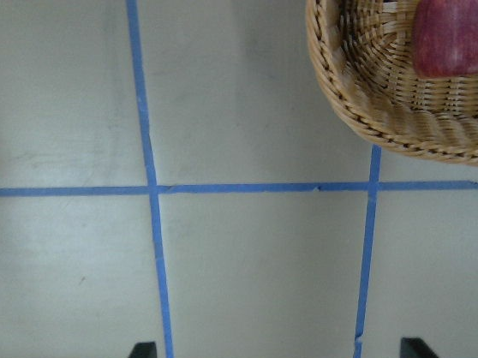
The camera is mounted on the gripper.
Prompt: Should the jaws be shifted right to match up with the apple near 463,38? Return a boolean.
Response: true

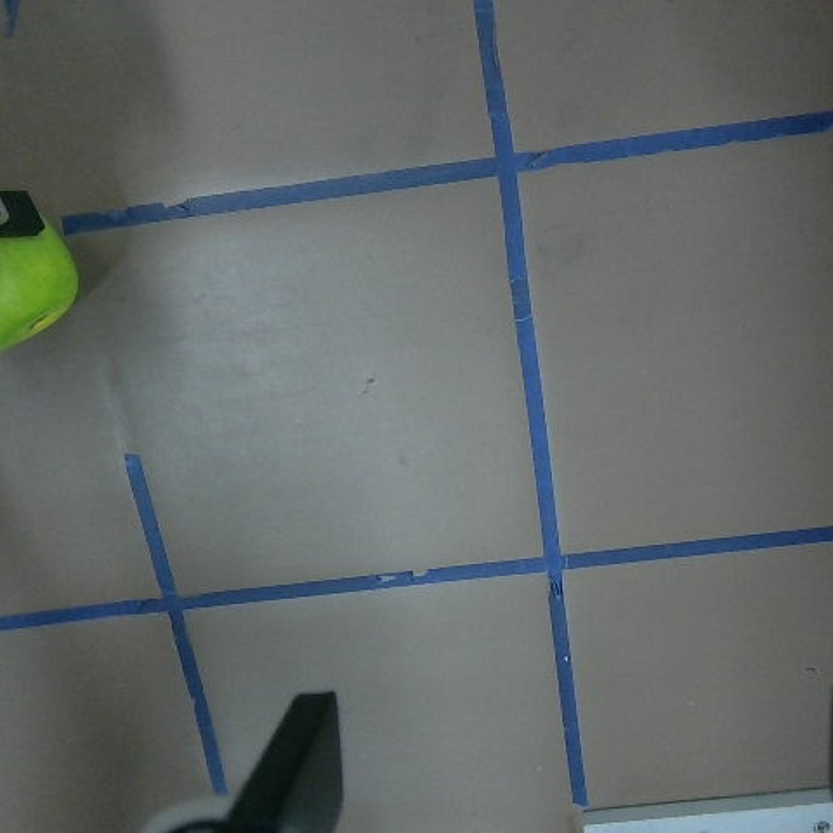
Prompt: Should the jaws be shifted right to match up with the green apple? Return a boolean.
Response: false

